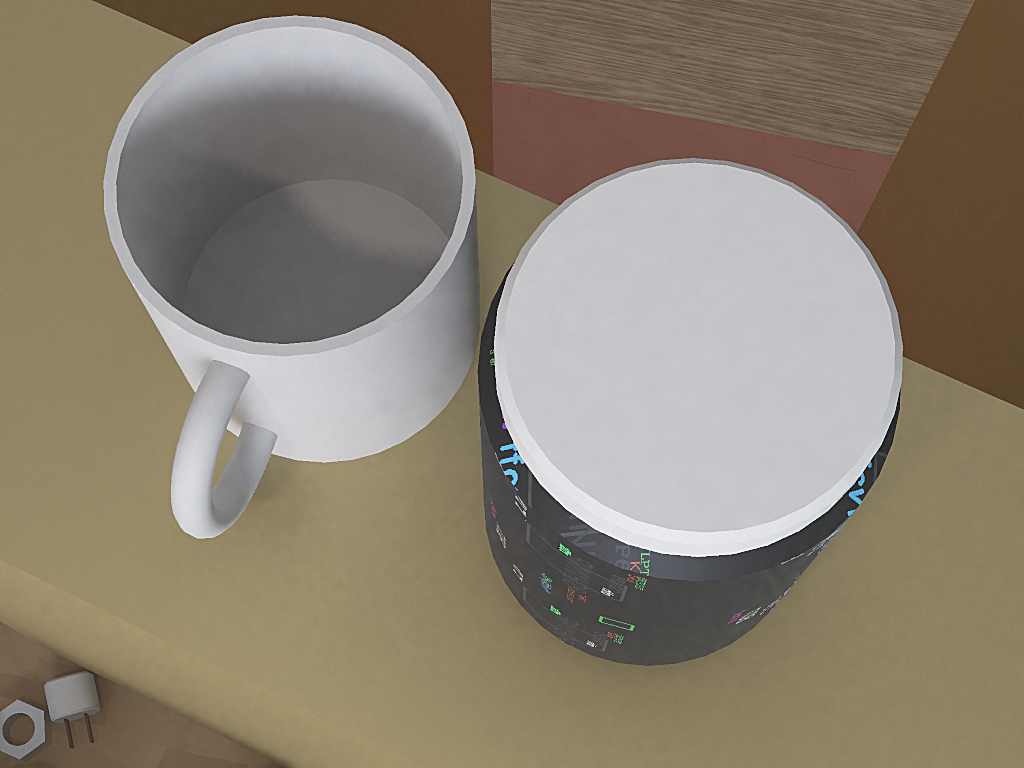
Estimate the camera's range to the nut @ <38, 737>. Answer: 105.6 centimeters
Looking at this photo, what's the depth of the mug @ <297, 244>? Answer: 49.7 centimeters
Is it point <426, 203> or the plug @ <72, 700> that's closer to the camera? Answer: point <426, 203>
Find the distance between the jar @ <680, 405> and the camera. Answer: 33.7 centimeters
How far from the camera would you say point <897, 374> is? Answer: 34.0 centimeters
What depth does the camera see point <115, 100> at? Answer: 51.5 centimeters
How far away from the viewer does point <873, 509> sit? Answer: 47.7 centimeters
